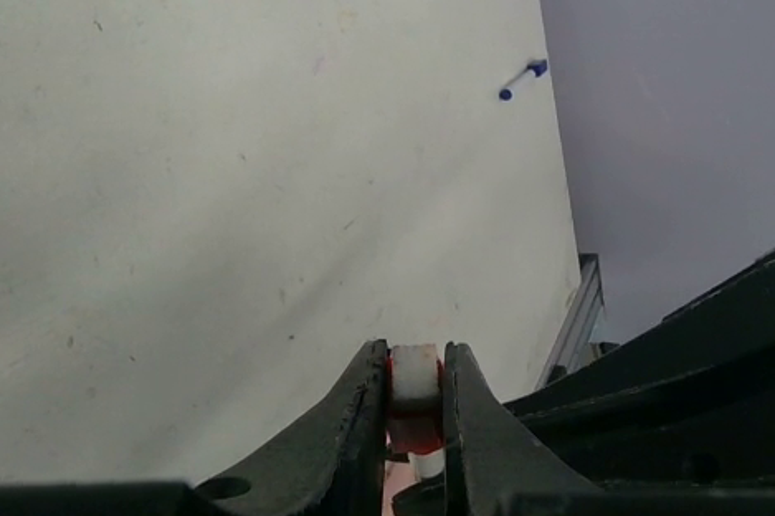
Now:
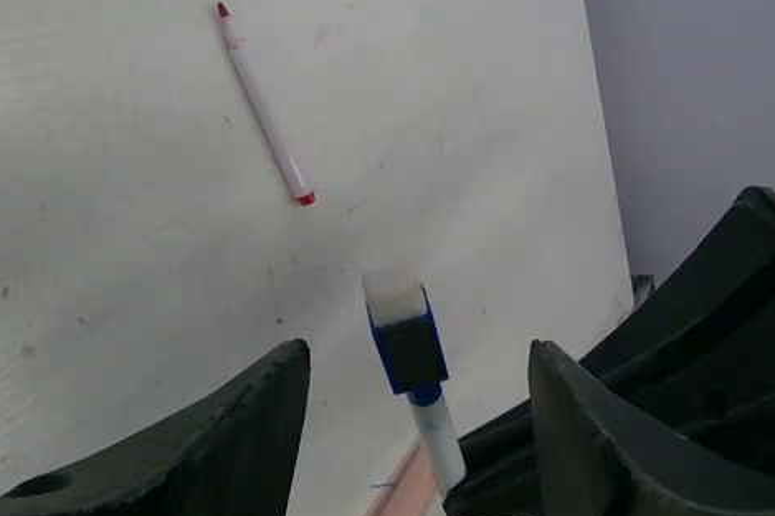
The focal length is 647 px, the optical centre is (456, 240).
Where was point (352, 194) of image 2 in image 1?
[348, 211]
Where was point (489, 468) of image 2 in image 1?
moved
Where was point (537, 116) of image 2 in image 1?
[500, 115]
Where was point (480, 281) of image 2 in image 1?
[453, 279]
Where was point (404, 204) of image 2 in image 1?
[390, 215]
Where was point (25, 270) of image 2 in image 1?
[85, 319]
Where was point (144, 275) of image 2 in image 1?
[181, 310]
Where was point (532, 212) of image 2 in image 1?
[496, 207]
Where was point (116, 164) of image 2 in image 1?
[154, 211]
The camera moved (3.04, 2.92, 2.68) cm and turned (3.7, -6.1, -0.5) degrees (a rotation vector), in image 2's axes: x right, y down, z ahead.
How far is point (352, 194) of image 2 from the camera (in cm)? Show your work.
Same point in image 1: (348, 211)
Lens distortion: small
Without the rotation = (348, 211) rotated by (-3.7, 6.1, 0.5) degrees = (418, 252)
Shift in x = 418 - 352 = 66 px
Pixels from centre = 418 - 456 = -38 px
Depth = (focal length * move right - pixels from centre * move ahead) / shift = (647 * 3.04 - (-38) * 2.68) / 66 = (1966.88 - (-101.84)) / 66 = 2068.72 / 66 = 31.3 cm
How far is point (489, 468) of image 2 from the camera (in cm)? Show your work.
Same point in image 1: it moved, so can't triangulate
Depth: about 18.2 cm
